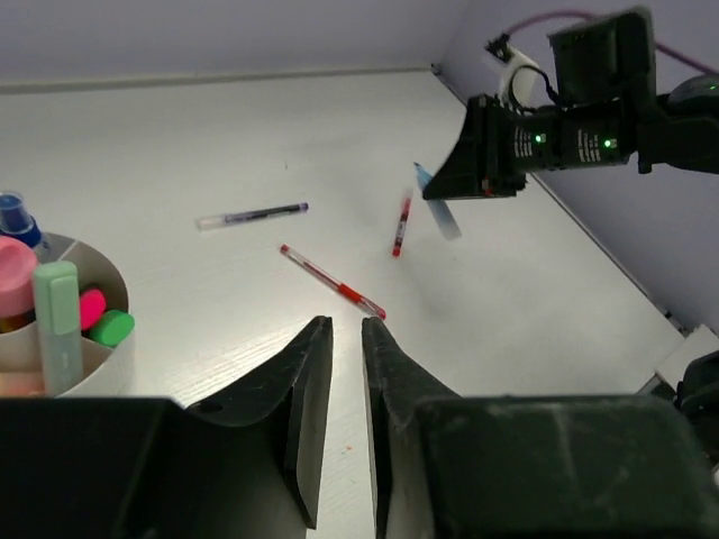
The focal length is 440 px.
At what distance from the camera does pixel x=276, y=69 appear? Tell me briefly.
Depth: 765 mm.
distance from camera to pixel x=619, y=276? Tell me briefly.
731 mm.
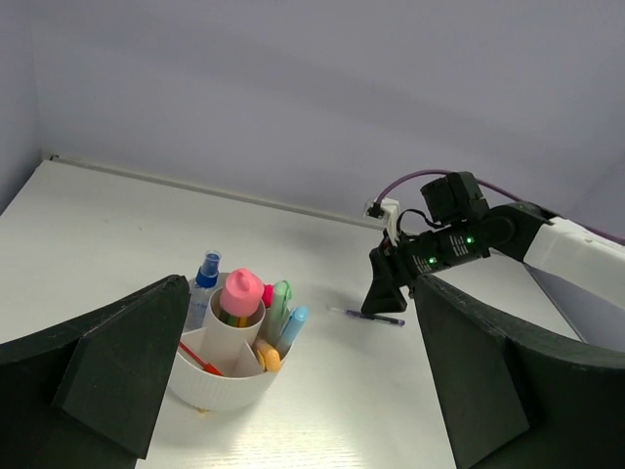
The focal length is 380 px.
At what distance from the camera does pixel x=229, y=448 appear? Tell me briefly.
Depth: 409 mm.
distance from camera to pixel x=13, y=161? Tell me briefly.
576 mm.
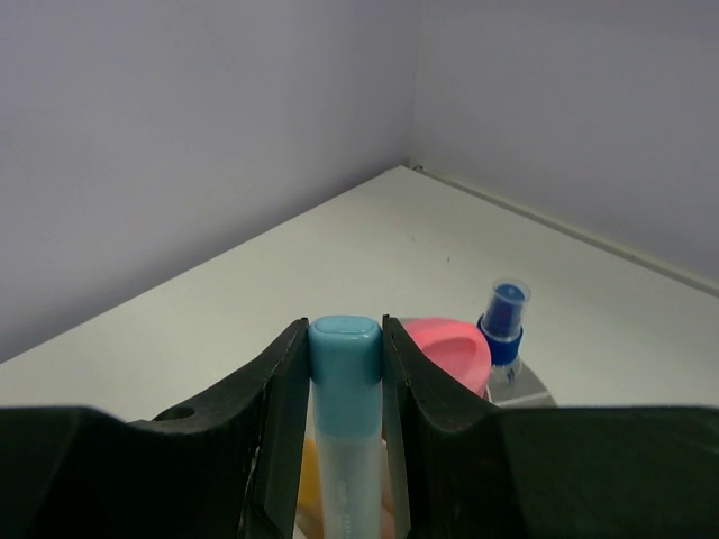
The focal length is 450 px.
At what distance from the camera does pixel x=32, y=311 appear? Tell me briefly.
Depth: 370 mm.
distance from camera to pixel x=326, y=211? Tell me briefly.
529 mm.
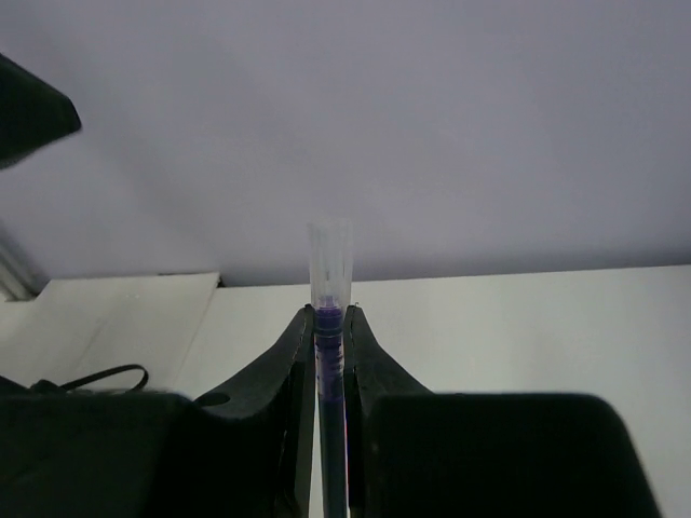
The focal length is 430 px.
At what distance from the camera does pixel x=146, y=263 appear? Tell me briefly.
Depth: 575 mm.
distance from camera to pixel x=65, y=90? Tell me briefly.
423 mm.
